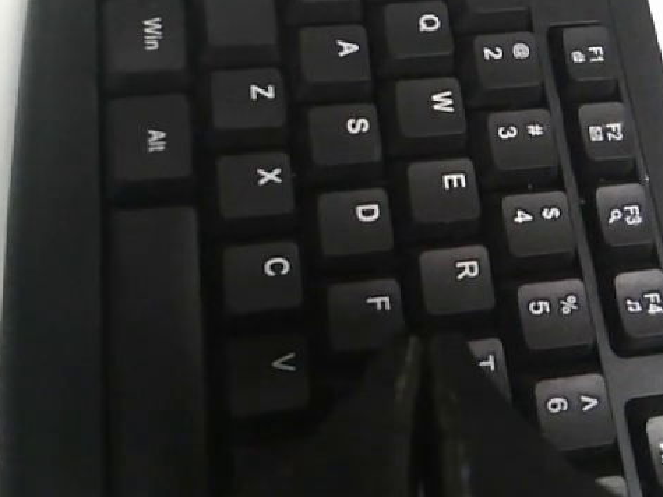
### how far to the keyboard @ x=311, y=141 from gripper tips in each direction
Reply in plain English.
To get to the keyboard: 2.2 cm left, 4.1 cm up and 3.7 cm forward.

